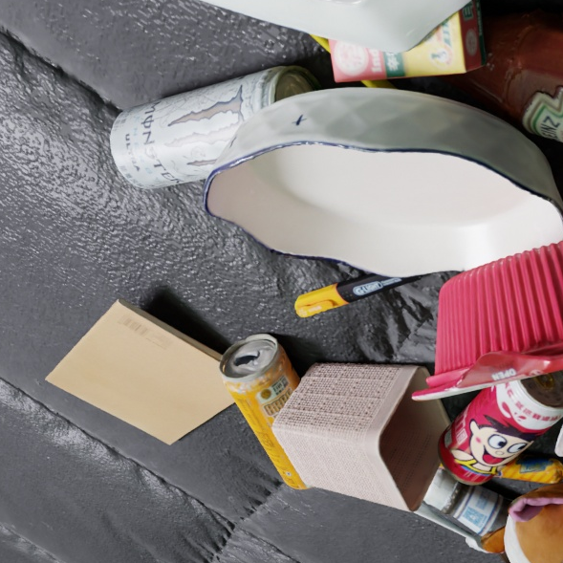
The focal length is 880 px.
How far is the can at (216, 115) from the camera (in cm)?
56.9
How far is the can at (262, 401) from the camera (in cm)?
77.2
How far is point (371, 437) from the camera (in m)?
0.670
